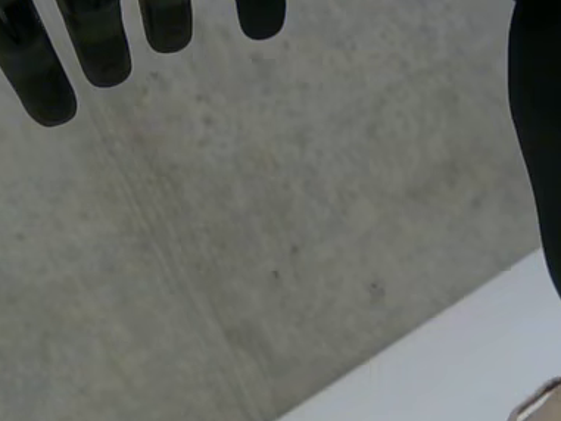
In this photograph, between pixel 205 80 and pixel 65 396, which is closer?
pixel 65 396

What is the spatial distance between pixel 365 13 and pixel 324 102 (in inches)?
5.69

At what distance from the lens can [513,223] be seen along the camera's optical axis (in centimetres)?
83.1

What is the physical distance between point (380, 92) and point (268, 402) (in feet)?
1.41

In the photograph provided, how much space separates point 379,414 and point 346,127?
1.230 feet

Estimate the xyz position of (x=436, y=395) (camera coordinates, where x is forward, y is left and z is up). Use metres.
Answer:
(0.516, -0.142, -0.169)

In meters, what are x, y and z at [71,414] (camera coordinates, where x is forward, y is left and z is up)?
(0.593, 0.221, -0.215)

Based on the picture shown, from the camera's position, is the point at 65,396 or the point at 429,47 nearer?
the point at 65,396

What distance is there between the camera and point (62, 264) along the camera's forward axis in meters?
0.61

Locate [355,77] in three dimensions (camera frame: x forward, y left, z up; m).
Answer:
(0.776, -0.099, 0.175)

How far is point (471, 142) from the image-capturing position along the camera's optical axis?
2.709 feet

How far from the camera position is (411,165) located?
78.6 centimetres

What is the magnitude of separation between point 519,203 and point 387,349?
30.4cm

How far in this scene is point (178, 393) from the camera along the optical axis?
634 millimetres

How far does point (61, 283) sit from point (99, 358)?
9.1 cm

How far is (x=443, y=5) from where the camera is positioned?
845mm

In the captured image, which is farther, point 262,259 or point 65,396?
point 262,259

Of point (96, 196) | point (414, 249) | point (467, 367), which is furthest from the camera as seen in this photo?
point (414, 249)

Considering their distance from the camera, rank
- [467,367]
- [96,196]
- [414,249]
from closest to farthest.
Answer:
[467,367]
[96,196]
[414,249]

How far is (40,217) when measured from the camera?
0.61 meters

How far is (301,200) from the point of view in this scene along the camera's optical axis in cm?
72.2

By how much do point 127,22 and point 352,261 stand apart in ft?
1.29

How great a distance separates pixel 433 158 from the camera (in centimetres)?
80.0
